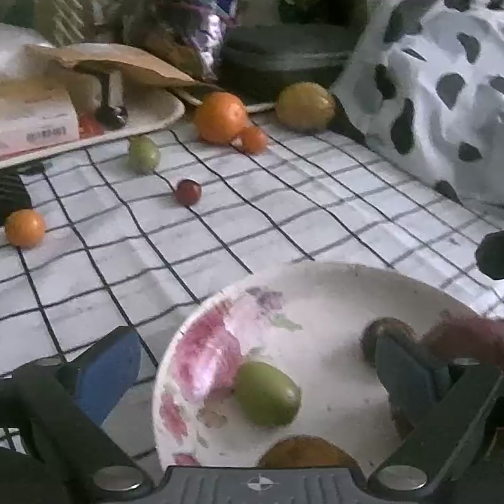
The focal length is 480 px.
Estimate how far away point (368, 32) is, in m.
0.529
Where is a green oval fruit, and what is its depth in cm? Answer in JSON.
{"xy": [267, 397], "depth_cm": 21.9}
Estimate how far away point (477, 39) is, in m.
0.532
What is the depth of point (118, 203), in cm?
37.8
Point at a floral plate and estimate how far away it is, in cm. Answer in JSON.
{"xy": [300, 318], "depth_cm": 28.5}
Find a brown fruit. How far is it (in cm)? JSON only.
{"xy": [296, 452], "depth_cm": 18.0}
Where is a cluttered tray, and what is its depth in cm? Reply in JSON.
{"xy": [152, 108], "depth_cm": 52.1}
